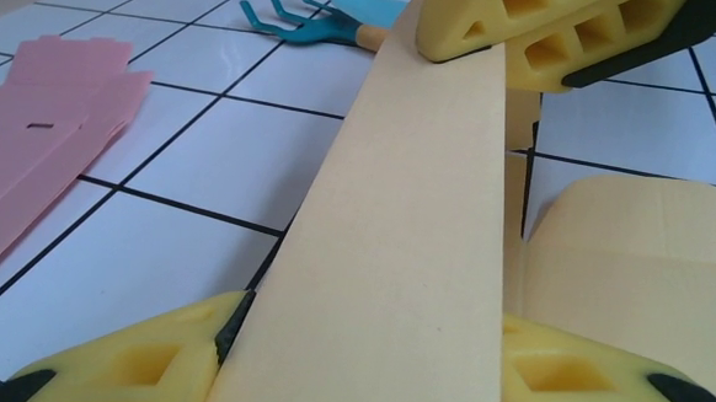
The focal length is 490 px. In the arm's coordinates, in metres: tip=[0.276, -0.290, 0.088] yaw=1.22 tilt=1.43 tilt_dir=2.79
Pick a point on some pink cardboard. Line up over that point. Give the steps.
Pink cardboard: pixel (25, 139)
Spot straight below the gripper: (351, 319)
Error right in the image ≈ -0.198 m
Error up in the image ≈ 0.183 m
Image right, in the arm's axes = (cos(yaw), sin(yaw)) = (cos(1.22), sin(1.22)) = (0.344, 0.939)
Image up, in the arm's axes = (-sin(yaw), cos(yaw)) = (-0.939, 0.344)
Move = error right × image right + error up × image up = -0.198 × (0.344, 0.939) + 0.183 × (-0.939, 0.344) = (-0.240, -0.123) m
Goal = tip + move = (0.276, -0.290) + (-0.240, -0.123) = (0.036, -0.413) m
Distance to move = √((-0.240)² + (-0.123)²) = 0.270 m
Lined up before the move (within 0.02 m)? 0.270 ≥ 0.02, so no
